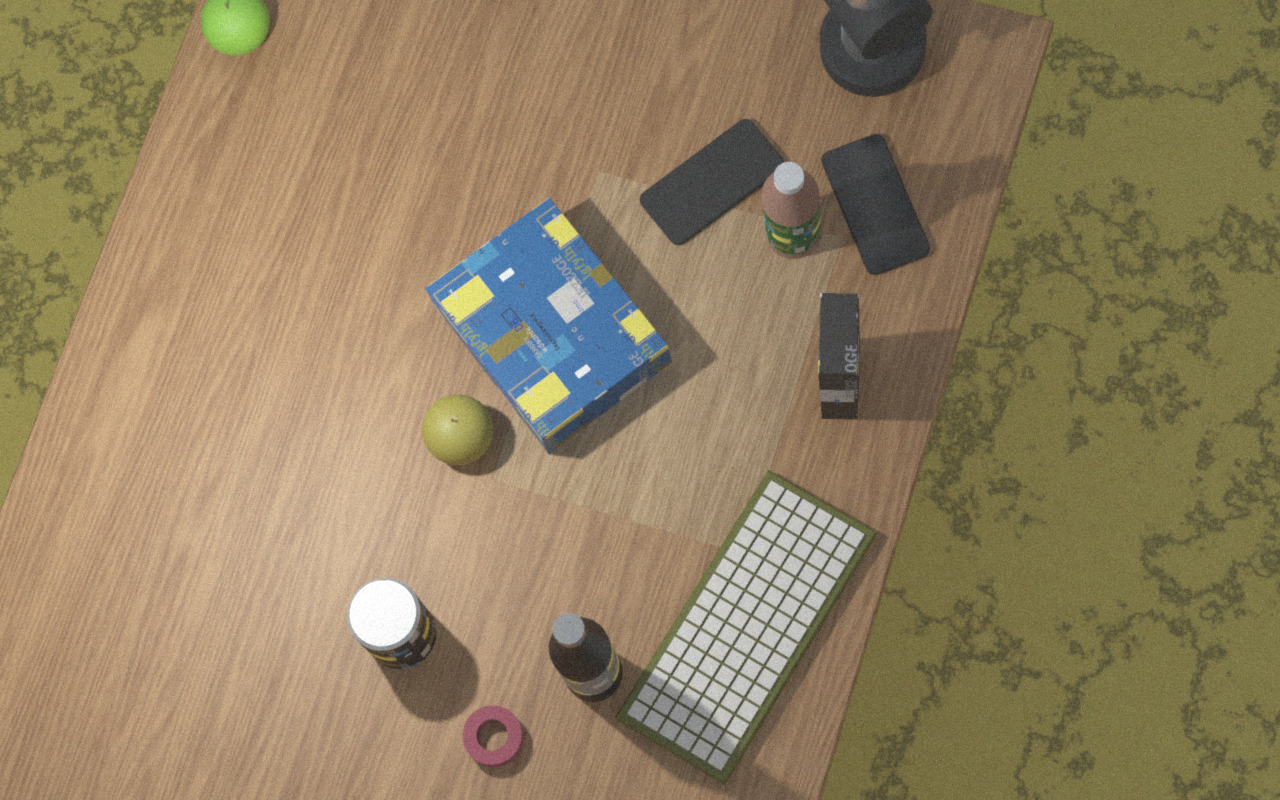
1. For this photo, is the point at [1239, 643] or the keyboard at [746, 627] closer to the camera?
The keyboard at [746, 627].
2. The point at [505, 517] from the can at [391, 623], distance? (Unit: metres)
0.20 meters.
3. Compute the depth of the phone at [875, 204] in camera coordinates. (Unit: metres)
2.83 meters.
4. Check whether the distance from the camera to the point at [211, 15] exceeds 2 meters. Reply YES or NO.
YES.
5. depth check: the point at [505, 517] vs the point at [30, 305], which is farther
The point at [30, 305].
